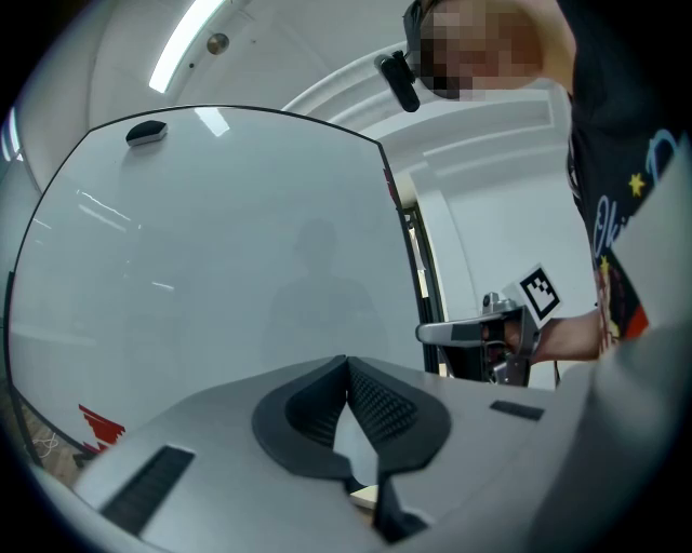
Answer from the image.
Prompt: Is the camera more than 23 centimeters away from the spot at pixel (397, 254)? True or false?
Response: true

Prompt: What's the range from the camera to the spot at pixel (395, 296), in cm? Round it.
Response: 33

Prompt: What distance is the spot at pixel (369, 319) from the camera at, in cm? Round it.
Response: 30

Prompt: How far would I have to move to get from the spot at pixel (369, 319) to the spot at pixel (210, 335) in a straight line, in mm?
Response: 261

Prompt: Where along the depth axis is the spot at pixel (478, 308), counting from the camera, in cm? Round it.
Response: 50

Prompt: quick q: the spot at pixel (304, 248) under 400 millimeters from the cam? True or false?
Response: true

